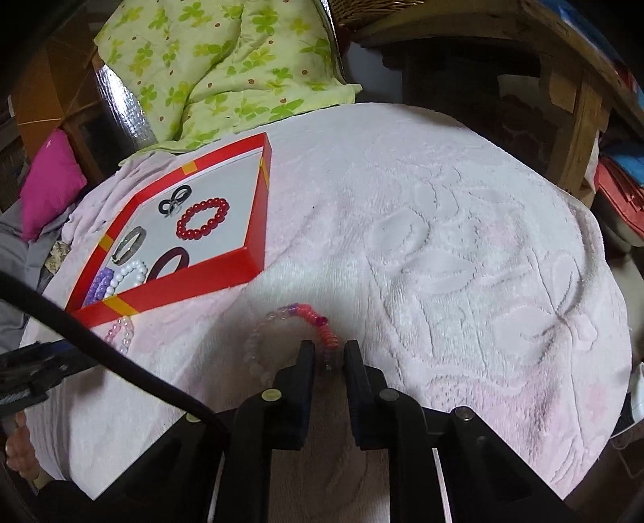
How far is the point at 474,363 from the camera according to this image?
0.107m

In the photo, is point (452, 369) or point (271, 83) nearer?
point (452, 369)

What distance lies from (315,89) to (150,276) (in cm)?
72.9

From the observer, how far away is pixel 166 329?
154 mm

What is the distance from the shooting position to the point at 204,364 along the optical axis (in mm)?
131

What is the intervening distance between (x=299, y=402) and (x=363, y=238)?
0.129 metres

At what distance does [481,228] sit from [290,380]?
171 mm

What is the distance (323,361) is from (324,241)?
0.302ft

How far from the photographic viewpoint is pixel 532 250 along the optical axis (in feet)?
0.457

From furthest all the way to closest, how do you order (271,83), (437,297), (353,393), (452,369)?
(271,83), (437,297), (452,369), (353,393)

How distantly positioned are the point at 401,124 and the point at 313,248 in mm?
317

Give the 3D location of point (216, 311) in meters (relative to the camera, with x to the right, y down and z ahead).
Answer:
(-0.074, 0.019, 0.155)

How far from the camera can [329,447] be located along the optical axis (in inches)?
3.79

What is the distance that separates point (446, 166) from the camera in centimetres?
22.5

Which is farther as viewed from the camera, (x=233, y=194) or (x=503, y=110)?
(x=503, y=110)

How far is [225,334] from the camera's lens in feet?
0.464

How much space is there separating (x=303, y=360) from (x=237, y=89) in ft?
2.802

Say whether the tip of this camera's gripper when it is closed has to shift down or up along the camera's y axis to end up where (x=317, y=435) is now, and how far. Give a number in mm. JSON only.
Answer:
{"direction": "down", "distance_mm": 35}

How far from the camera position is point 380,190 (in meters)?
0.212

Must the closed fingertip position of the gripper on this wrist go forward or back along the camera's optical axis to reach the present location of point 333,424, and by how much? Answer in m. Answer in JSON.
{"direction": "back", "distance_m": 0.026}

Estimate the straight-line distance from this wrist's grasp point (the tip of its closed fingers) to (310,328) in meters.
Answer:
0.016

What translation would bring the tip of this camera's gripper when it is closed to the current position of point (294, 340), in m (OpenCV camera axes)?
(-0.018, -0.005, 0.003)

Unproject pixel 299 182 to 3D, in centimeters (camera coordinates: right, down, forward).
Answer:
(-2.9, -10.9, 25.1)

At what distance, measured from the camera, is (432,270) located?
0.476ft

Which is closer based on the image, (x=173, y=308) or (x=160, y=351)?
(x=160, y=351)

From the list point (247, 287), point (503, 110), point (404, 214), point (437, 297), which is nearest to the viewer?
point (437, 297)

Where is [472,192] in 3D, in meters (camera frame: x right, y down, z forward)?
(0.137, -0.085, 0.190)
